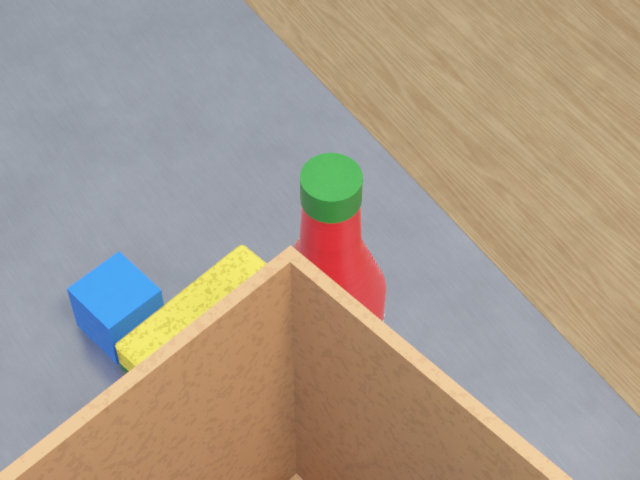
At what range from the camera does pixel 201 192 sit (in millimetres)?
900

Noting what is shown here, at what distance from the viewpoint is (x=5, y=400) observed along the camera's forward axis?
0.801 metres

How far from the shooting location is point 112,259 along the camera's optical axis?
814mm

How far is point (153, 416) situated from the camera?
58.6cm

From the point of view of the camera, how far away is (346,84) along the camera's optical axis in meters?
2.237

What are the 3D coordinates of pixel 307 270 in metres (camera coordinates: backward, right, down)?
(-0.591, -0.006, 0.014)

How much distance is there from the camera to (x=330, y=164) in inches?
24.18

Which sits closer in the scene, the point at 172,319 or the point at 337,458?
the point at 337,458

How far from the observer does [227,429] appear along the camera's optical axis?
2.150 ft

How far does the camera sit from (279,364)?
2.147 ft

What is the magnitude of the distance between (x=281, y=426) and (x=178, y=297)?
0.473 ft

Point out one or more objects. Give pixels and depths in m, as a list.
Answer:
- block (113,302): 0.794 m

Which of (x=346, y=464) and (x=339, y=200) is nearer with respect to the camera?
(x=339, y=200)

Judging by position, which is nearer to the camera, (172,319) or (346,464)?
(346,464)

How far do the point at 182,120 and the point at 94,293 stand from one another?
0.625 feet

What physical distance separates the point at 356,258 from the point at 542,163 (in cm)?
153.0

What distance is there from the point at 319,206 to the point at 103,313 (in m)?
0.235

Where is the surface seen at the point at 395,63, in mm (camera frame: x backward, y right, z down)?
(-2267, 133, -312)
